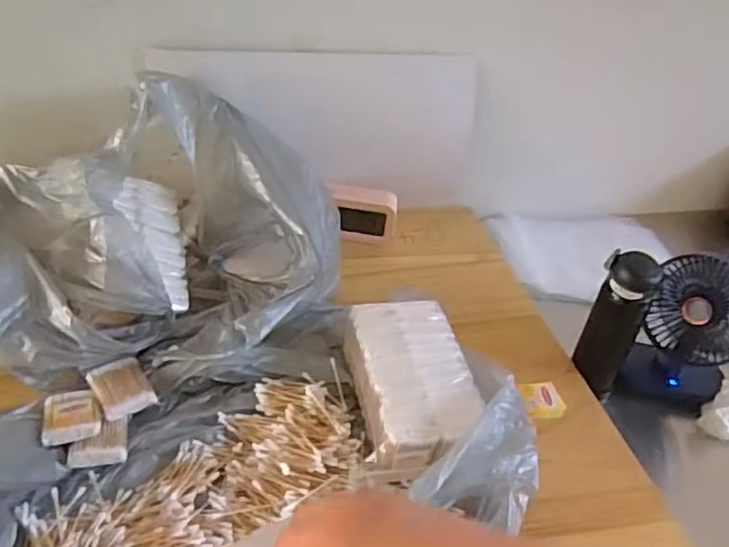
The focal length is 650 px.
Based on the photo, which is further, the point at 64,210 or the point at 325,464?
the point at 64,210

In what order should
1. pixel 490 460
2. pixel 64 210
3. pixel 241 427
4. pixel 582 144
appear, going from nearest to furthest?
pixel 490 460 → pixel 241 427 → pixel 64 210 → pixel 582 144

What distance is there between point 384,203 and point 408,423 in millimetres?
439

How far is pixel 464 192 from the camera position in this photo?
1.16m

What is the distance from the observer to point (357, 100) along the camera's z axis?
44.83 inches

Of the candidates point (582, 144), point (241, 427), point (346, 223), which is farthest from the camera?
point (582, 144)

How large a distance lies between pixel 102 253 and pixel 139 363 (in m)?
0.14

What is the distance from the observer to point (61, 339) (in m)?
0.72

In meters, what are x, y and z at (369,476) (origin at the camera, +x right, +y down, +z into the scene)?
(0.005, 0.214, 0.681)

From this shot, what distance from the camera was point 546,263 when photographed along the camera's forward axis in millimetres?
1134

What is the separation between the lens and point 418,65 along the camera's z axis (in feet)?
3.61

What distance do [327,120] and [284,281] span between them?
45.5 centimetres

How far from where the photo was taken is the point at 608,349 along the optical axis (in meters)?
0.86

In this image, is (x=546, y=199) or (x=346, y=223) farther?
(x=546, y=199)

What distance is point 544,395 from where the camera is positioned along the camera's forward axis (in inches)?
31.51

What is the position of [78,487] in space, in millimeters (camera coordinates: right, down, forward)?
(-287, 215, 651)

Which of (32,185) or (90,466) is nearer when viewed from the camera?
(90,466)

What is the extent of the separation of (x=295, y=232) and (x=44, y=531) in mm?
427

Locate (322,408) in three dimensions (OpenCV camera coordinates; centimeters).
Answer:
(-4.8, 15.4, 73.8)

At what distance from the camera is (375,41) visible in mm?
1143

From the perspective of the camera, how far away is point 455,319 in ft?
3.02

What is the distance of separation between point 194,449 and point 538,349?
0.48m

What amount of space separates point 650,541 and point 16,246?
77.2cm
